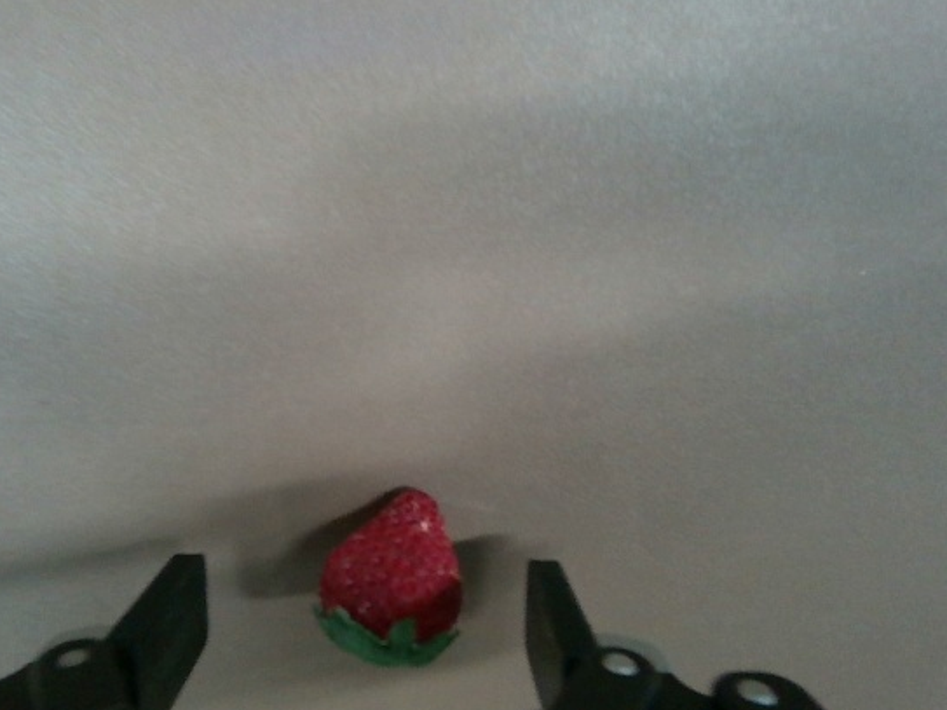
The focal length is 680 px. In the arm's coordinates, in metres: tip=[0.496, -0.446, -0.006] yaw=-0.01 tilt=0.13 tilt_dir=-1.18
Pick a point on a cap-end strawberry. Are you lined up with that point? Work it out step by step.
Cap-end strawberry: at (400, 649)
Going straight down, the gripper lands at: (365, 608)
Offset right in the image ≈ 0.008 m
Offset up in the image ≈ 0.003 m
Image right, in the arm's axes = (cos(yaw), sin(yaw)) = (cos(-0.01), sin(-0.01)) = (1.000, -0.010)
Image up, in the arm's axes = (-sin(yaw), cos(yaw)) = (0.010, 1.000)
Move = offset right · image right + offset up · image up = 0.008 · (1.000, -0.010) + 0.003 · (0.010, 1.000) = (0.008, 0.003) m
New position = tip + move = (0.496, -0.446) + (0.008, 0.003) = (0.504, -0.443) m
Distance to move = √(0.008² + 0.003²) = 0.009 m
Lined up (within 0.02 m)? 0.009 < 0.02, so yes
